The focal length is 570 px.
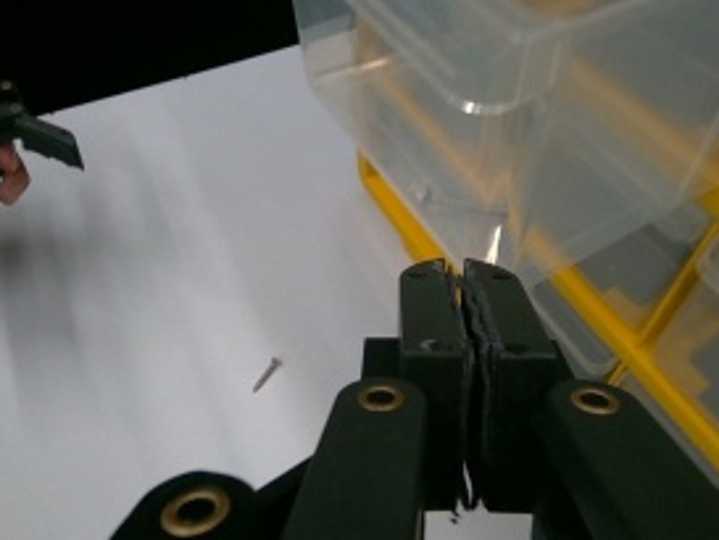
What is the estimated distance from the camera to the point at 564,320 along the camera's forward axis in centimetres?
27.2

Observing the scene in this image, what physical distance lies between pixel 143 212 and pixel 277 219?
11.0 cm

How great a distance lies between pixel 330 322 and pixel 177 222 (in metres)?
0.16

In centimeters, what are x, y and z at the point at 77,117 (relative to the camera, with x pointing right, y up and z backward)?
(-26.0, 14.2, -54.5)

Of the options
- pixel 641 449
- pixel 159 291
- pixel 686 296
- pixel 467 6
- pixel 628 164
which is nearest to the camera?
pixel 641 449

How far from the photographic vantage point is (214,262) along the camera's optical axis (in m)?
0.44

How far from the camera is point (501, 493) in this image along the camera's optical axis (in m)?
0.08

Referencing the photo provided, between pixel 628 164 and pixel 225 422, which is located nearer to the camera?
pixel 628 164

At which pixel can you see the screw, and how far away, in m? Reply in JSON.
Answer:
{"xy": [267, 372], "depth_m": 0.377}

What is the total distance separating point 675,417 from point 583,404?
198mm

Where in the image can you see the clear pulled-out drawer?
[525, 67]

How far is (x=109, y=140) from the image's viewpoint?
0.52 m

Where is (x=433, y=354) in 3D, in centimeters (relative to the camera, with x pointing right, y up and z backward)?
(1.0, -1.1, -7.5)

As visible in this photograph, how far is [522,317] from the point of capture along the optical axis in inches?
3.26

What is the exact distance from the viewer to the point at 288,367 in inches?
14.95

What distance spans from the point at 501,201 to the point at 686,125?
0.05m

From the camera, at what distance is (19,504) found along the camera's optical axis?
1.112 feet

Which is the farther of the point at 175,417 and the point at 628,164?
the point at 175,417

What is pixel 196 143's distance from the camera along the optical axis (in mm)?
518
